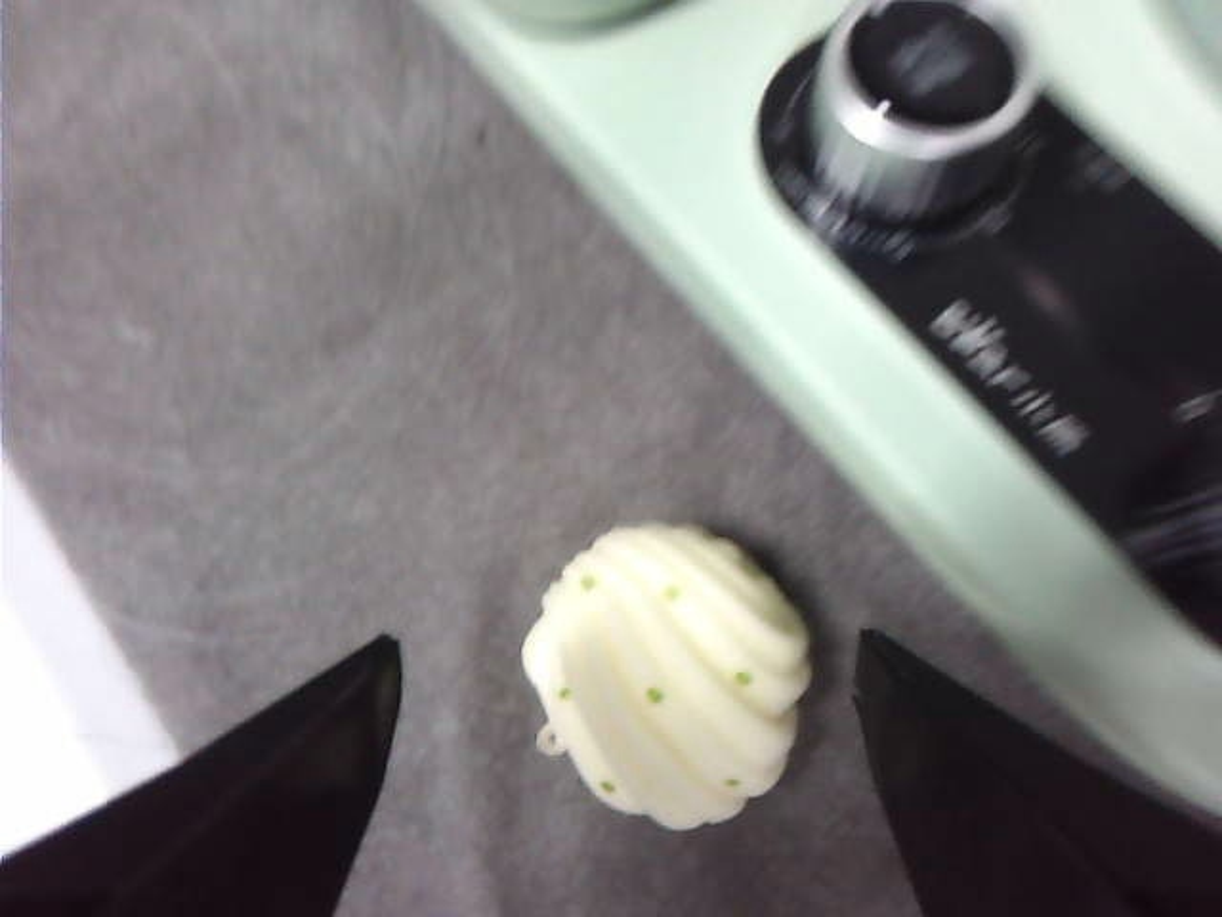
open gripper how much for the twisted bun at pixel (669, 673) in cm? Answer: About 5.4cm.
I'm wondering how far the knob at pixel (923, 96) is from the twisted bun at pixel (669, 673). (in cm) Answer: About 10.4cm.
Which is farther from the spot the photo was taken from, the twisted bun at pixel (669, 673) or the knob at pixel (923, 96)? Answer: The twisted bun.
